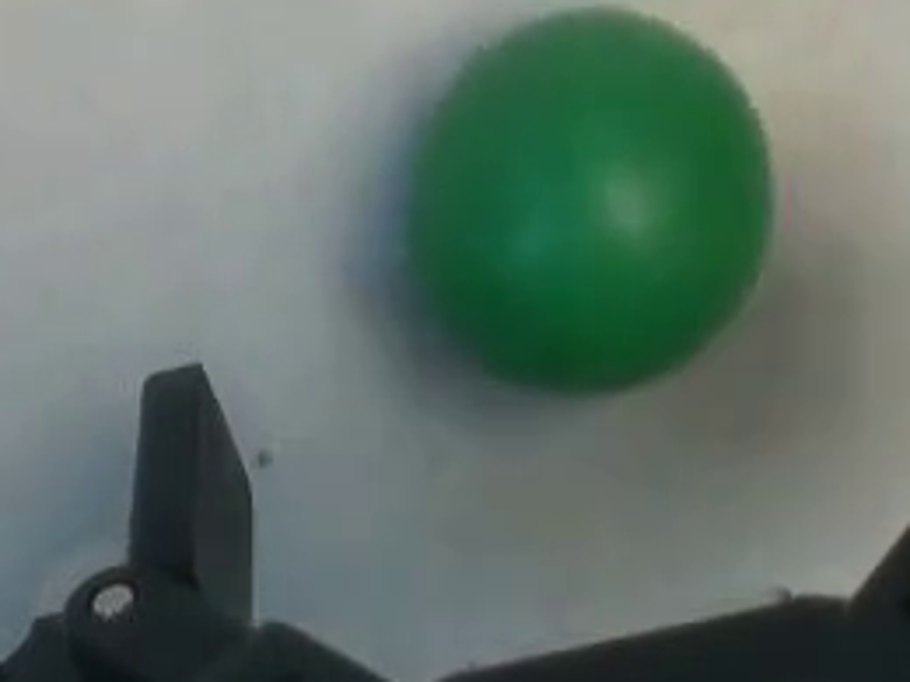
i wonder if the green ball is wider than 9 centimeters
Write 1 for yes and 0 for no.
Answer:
0
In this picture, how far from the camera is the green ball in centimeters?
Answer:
23.5 centimeters
